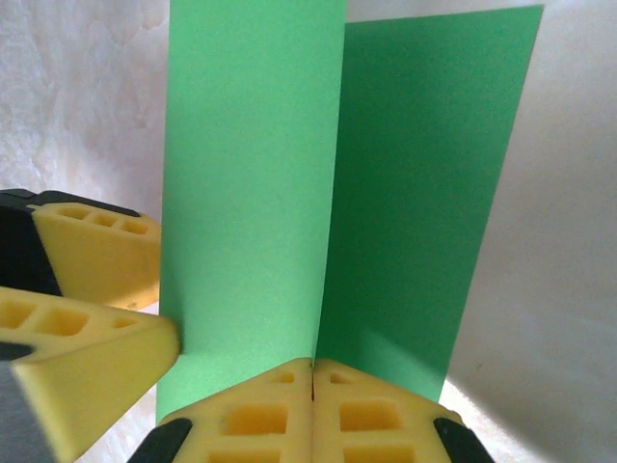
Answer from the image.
Estimate the camera's range to the spot at pixel column 226, row 242.
A: 0.38 m B: 0.10 m C: 0.05 m D: 0.20 m
B: 0.10 m

Distance of the spot at pixel column 64, row 252 from camera < 0.078 m?
A: No B: Yes
A: No

Work out how far the spot at pixel column 377, row 111 is from the camera's viewpoint.
A: 0.27 m B: 0.10 m C: 0.06 m D: 0.16 m
B: 0.10 m

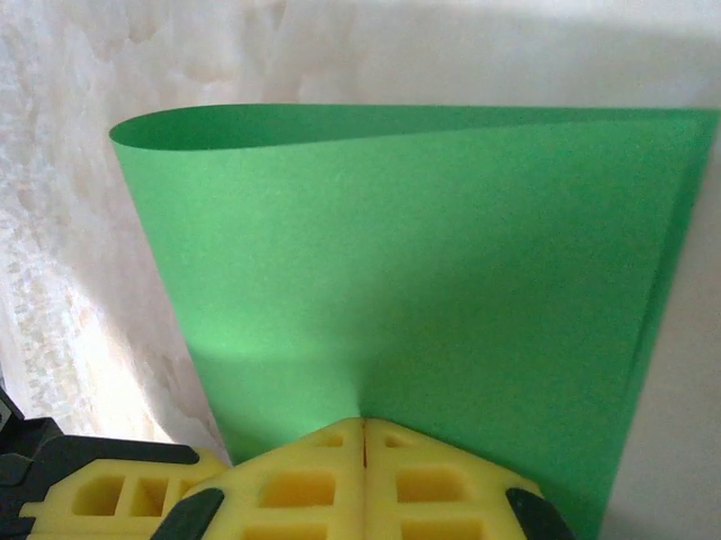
Estimate the camera's range to the spot at pixel column 393, row 80.
A: 0.07 m B: 0.04 m
A: 0.07 m

Distance of the spot at pixel column 527, row 106 from camera < 0.03 m?
A: Yes B: No
B: No

Work out how far the spot at pixel column 34, row 358 is from the camera's viewpoint.
A: 0.18 m B: 0.38 m
B: 0.38 m

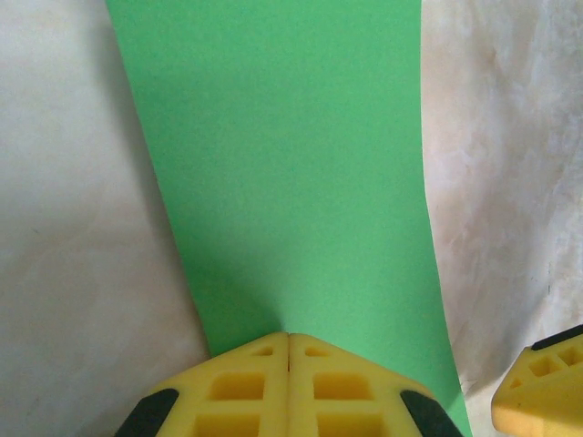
Estimate the camera's range to the spot at pixel column 334, row 255.
A: 0.11 m B: 0.06 m
A: 0.11 m

Distance of the spot at pixel column 487, row 366 from camera < 0.08 m?
A: Yes B: No
B: No

Work out how far the spot at pixel column 240, row 404 is from the camera's viewpoint.
A: 0.06 m B: 0.04 m
A: 0.06 m

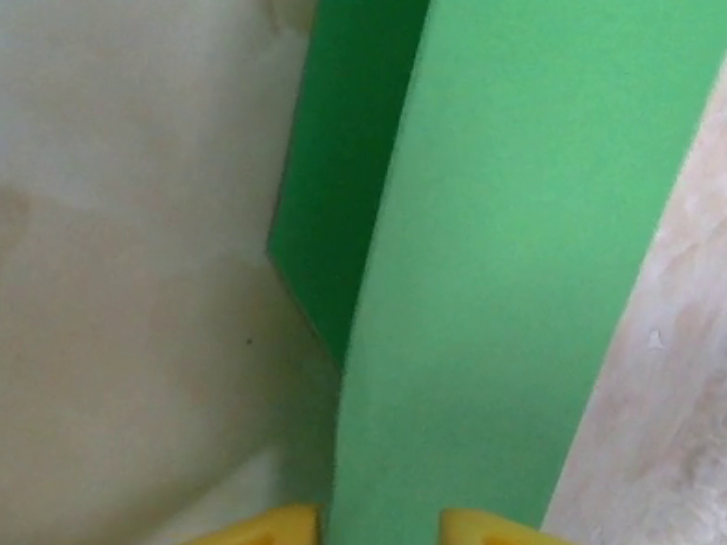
Estimate the camera's range to the spot at pixel column 557, row 62.
A: 0.05 m B: 0.02 m C: 0.09 m
C: 0.09 m

Distance of the spot at pixel column 277, row 336 from camera < 0.21 m?
A: Yes B: No
A: Yes

Work out how far the spot at pixel column 726, row 519 is from the camera's viewpoint.
A: 1.28 m B: 0.23 m C: 0.41 m D: 0.73 m
C: 0.41 m

